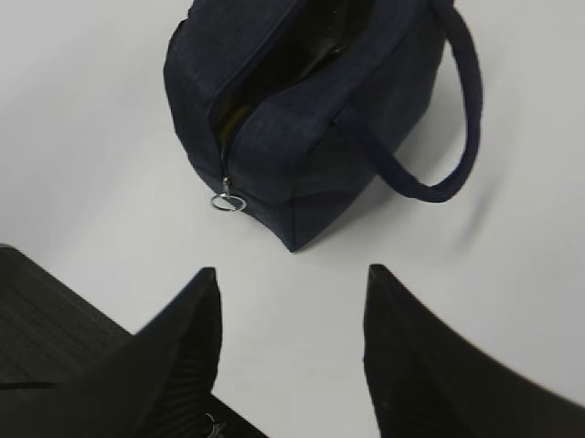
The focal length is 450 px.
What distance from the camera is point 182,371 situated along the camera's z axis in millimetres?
79

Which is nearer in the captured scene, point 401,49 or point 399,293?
point 399,293

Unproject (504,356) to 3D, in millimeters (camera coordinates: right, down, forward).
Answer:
(170, 125, 368)

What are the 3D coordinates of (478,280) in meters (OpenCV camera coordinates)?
(0.160, 0.068, 0.394)

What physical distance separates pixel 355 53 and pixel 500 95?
0.805ft

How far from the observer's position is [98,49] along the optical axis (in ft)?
1.75

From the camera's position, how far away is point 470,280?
1.294ft

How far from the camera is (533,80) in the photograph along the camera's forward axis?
465mm

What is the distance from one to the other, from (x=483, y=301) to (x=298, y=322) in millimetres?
160

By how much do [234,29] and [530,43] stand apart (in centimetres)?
35.3

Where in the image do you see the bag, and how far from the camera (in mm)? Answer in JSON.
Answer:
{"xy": [302, 118], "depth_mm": 271}

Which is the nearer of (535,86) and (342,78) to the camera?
(342,78)

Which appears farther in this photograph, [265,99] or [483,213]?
[483,213]

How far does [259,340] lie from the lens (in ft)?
1.29

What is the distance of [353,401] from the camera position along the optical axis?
36.6cm

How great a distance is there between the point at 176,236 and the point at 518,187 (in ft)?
1.08

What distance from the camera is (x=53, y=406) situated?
62mm

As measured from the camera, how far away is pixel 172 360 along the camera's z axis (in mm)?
75
